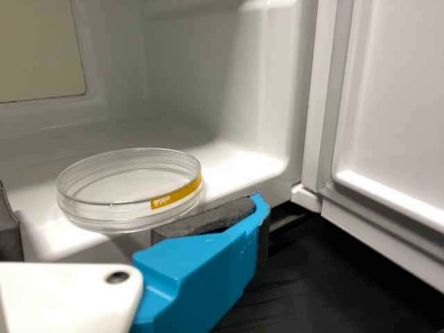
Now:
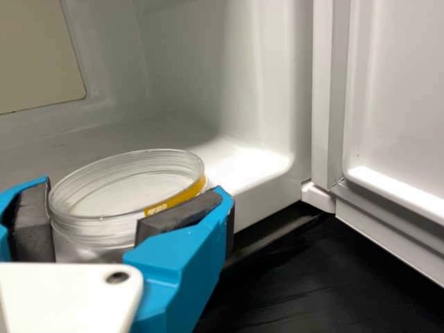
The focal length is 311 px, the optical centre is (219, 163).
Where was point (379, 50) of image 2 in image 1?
[370, 74]
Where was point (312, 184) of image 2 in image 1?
[302, 186]
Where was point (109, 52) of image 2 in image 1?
[111, 52]
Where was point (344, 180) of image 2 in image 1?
[332, 182]
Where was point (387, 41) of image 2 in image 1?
[377, 67]
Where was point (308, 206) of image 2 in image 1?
[296, 206]
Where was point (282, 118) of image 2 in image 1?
[280, 126]
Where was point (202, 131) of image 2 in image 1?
[199, 134]
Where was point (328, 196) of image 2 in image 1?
[315, 197]
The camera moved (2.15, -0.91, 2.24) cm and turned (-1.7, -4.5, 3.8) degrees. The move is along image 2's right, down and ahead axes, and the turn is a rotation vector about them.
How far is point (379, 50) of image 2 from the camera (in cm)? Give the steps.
Match in image 1: (370, 74)
Lens distortion: small
With the camera's turn undone = (370, 74) rotated by (1.7, 4.5, -3.8) degrees = (396, 49)
Parallax in x = 396 - 379 = 17 px
Pixels from centre = 396 - 219 = 177 px
Depth = (focal length * move right - pixels from centre * move ahead) / parallax = (311 * 2.15 - 177 * 2.24) / 17 = (668.65 - 396.48) / 17 = 272.17 / 17 = 16.0 cm
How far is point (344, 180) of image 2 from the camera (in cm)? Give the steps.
Match in image 1: (332, 182)
Lens distortion: small
With the camera's turn undone = (332, 182) rotated by (1.7, 4.5, -3.8) degrees = (361, 165)
Parallax in x = 361 - 344 = 17 px
Pixels from centre = 361 - 219 = 142 px
Depth = (focal length * move right - pixels from centre * move ahead) / parallax = (311 * 2.15 - 142 * 2.24) / 17 = (668.65 - 318.08) / 17 = 350.57 / 17 = 20.6 cm
